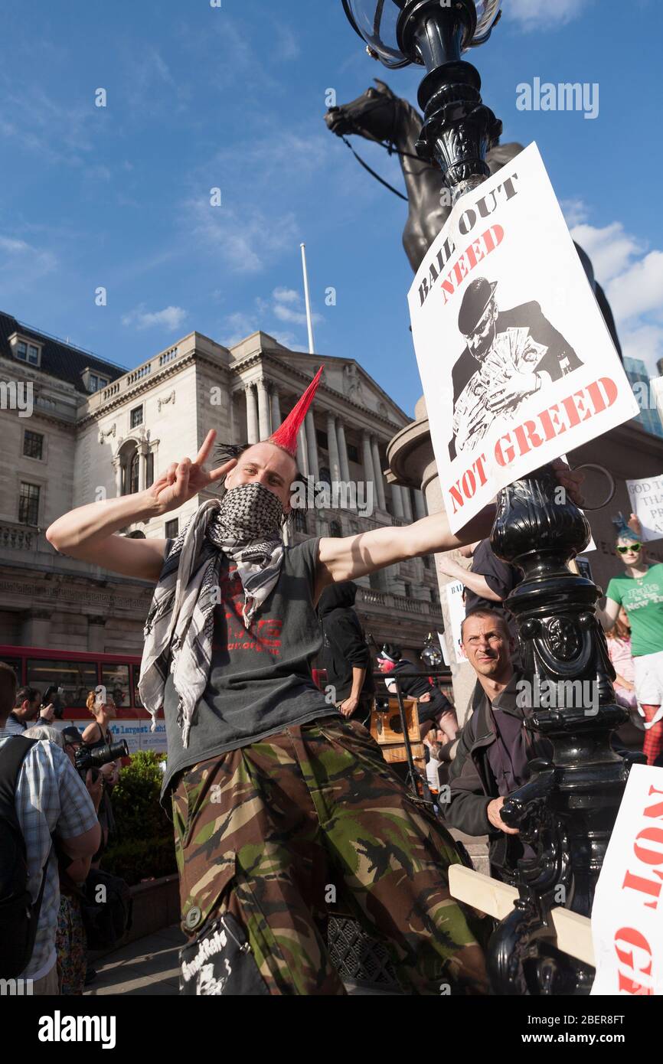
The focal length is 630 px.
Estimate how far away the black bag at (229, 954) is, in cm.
150.3
